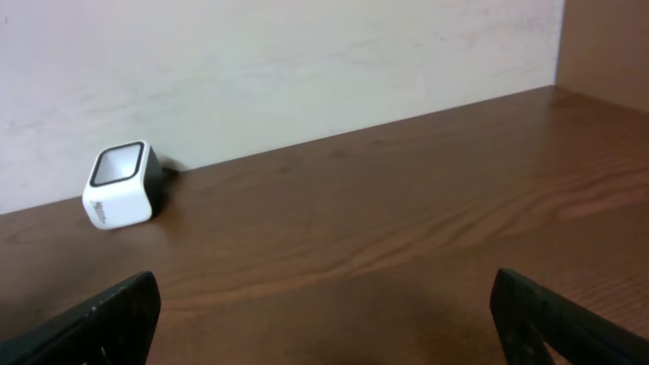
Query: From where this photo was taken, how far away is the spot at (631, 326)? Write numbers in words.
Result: Twenty-two centimetres.
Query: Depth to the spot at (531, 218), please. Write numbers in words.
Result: Thirty-three centimetres.
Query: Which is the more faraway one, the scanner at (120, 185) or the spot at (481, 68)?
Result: The spot at (481, 68).
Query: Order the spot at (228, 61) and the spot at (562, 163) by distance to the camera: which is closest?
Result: The spot at (562, 163).
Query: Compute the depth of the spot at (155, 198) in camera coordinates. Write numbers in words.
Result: Forty-nine centimetres.
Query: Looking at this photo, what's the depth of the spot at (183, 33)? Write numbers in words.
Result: Forty-nine centimetres.
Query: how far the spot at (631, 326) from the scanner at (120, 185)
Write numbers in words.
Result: Fifty-four centimetres.
